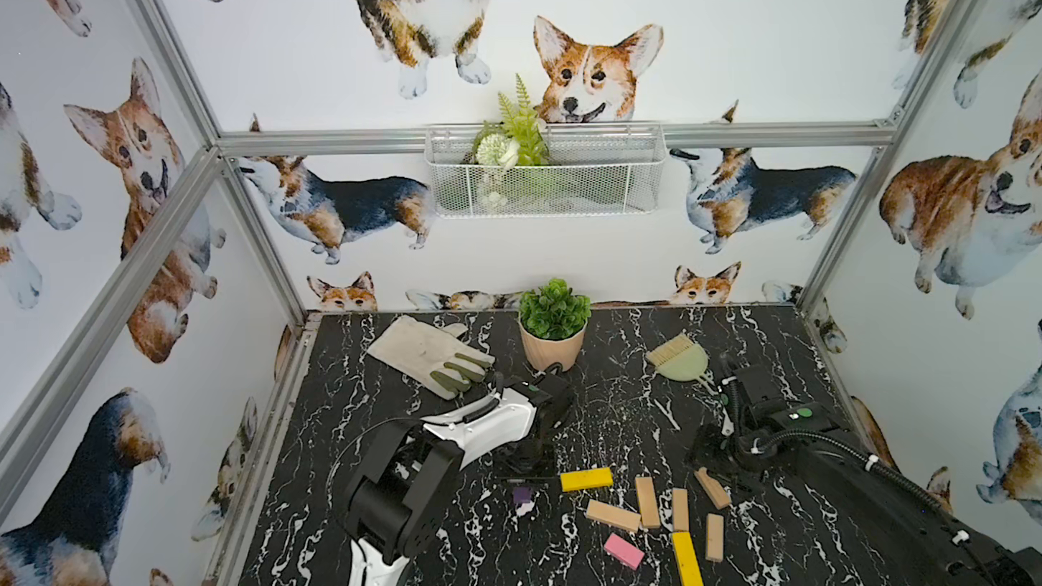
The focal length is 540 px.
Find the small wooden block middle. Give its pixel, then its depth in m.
(679, 498), 0.935 m
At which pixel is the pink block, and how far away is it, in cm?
(621, 550), 87.6 cm
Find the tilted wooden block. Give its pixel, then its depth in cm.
(629, 518), 91.3 cm
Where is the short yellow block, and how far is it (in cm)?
(580, 480), 95.7 cm
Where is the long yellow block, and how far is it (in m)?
(690, 575), 0.852 m
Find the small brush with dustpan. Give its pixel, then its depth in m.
(681, 358), 1.142 m
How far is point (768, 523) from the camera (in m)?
0.915
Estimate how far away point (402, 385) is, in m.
1.112
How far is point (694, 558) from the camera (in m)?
0.869
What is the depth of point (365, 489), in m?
0.557
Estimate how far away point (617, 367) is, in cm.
114.1
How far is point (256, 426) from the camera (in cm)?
109.6
